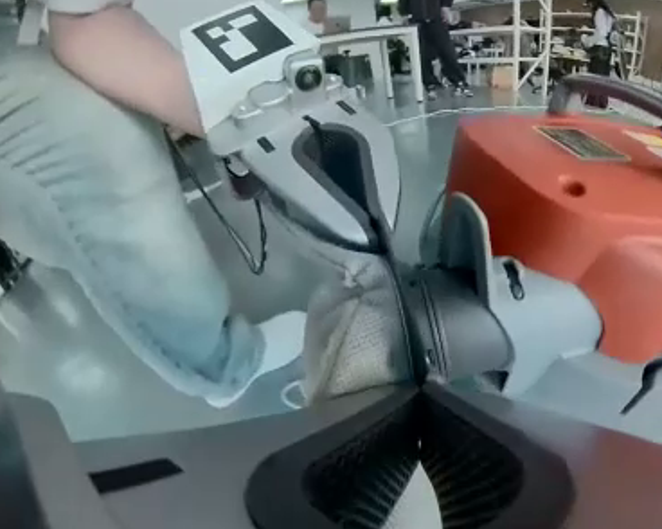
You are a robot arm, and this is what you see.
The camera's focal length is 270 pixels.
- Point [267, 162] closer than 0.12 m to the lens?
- No
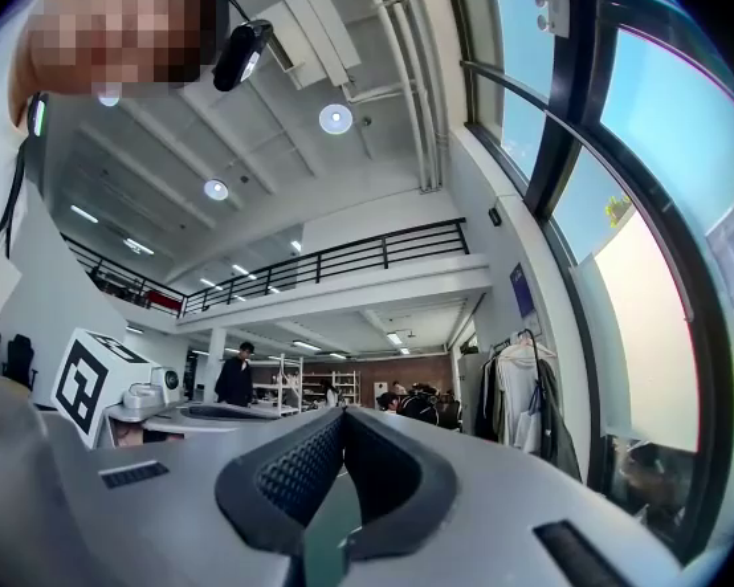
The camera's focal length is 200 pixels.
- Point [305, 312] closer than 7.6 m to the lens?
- Yes
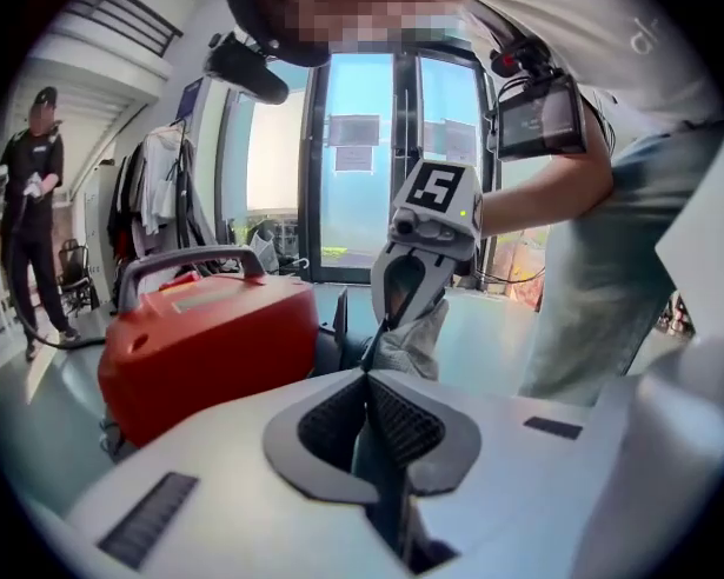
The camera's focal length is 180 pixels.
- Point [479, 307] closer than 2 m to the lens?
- Yes
